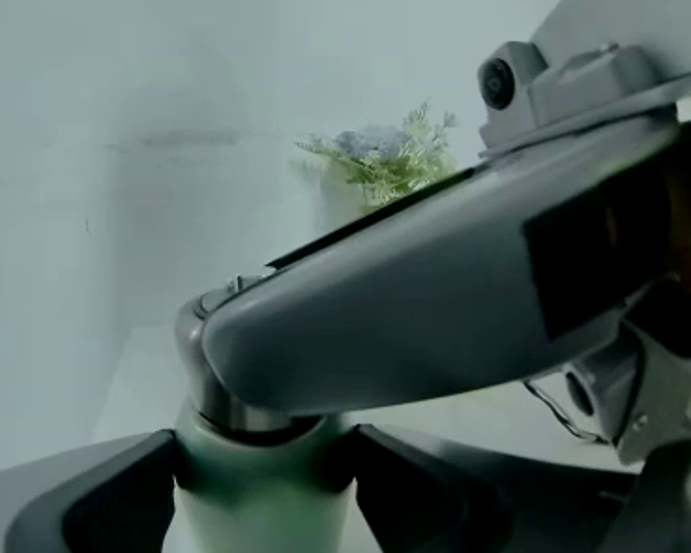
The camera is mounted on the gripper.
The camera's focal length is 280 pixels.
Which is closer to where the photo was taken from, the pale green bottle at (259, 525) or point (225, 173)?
pale green bottle at (259, 525)

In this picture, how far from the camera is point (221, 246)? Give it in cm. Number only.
40.4

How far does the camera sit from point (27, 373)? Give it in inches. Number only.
9.8

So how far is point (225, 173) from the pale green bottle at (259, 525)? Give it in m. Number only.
0.423

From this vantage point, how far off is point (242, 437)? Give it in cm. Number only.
8.2

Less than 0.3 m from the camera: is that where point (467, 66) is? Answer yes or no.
no

